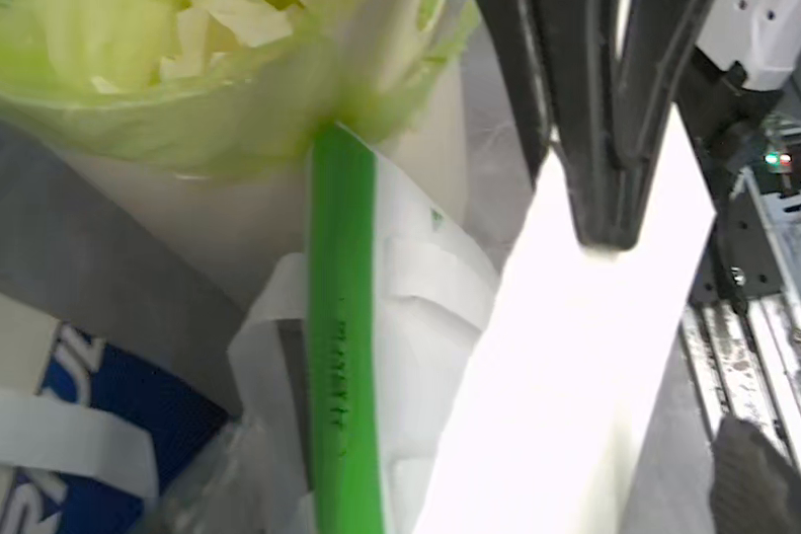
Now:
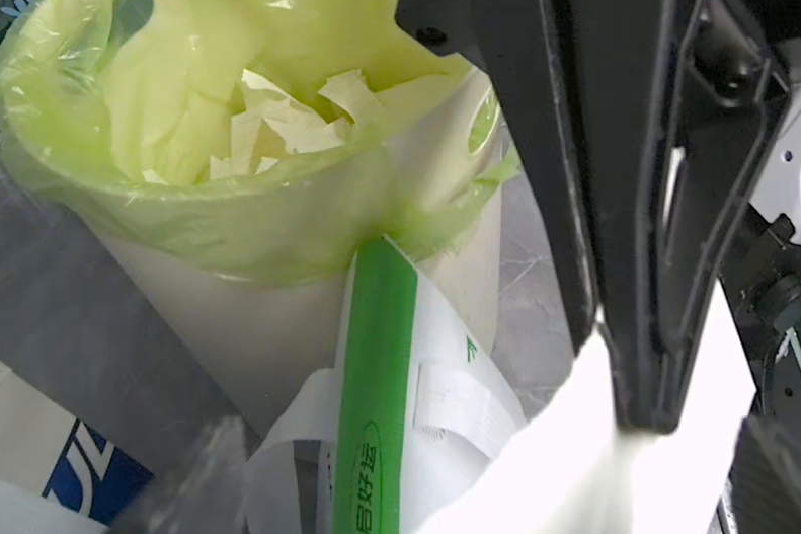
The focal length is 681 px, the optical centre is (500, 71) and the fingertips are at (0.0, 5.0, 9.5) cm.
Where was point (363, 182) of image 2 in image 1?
[309, 73]
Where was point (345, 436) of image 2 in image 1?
[316, 313]
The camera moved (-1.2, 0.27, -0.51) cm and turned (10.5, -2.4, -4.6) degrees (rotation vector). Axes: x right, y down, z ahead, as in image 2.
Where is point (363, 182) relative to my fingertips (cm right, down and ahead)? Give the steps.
Same point in image 1: (309, 73)
Lens distortion: small
Corrected for the turn = (309, 73) rotated by (-10.5, 2.4, 4.6) degrees = (332, 184)
Parallax in x = 332 - 363 = -31 px
Pixels from centre = 332 - 500 = -168 px
Depth = (focal length * move right - pixels from centre * move ahead) / parallax = (681 * (-1.2) - (-168) * (-0.51)) / (-31) = (-817.2 - 85.68) / (-31) = -902.88 / (-31) = 29.1 cm
Right of the camera: about -5.9 cm
Down from the camera: about 4.4 cm
Offset = (right, down, depth) - fingertips = (-5.9, 4.4, 29.1) - (0.0, 5.0, 9.5) = (-5.9, -0.6, 19.6) cm
Between the fingers? no
